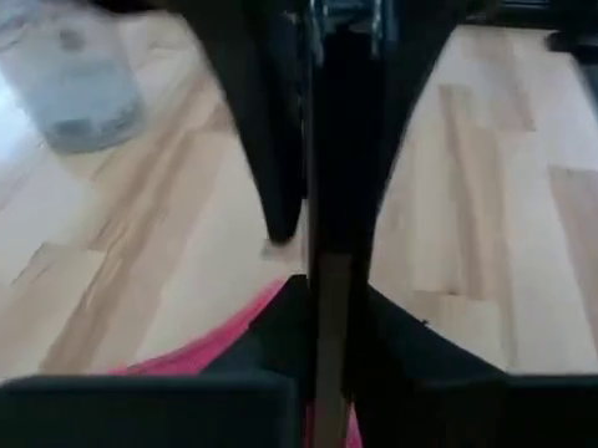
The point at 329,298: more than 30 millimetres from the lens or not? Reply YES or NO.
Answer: YES
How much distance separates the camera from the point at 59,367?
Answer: 192 millimetres
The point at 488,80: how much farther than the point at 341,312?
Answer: 272 millimetres
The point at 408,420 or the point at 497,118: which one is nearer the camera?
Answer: The point at 408,420
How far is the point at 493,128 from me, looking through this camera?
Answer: 307 millimetres
